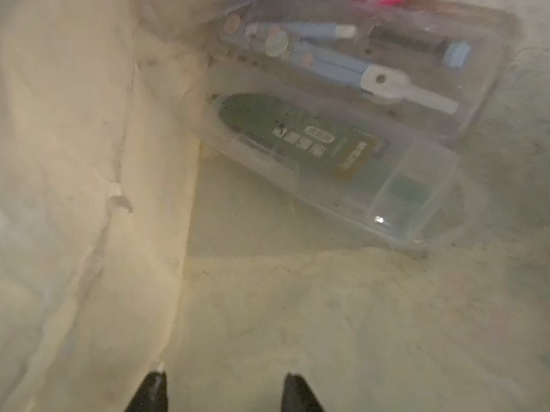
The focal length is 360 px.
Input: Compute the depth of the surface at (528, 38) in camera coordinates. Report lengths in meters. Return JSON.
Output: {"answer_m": 0.152}
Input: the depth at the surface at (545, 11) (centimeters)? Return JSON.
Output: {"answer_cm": 15.0}
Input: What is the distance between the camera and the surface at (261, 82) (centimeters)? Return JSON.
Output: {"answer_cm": 18.6}
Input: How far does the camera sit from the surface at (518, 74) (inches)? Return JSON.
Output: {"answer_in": 6.0}
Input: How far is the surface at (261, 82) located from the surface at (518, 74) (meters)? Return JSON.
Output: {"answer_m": 0.108}
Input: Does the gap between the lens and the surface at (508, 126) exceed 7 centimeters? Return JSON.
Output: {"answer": true}
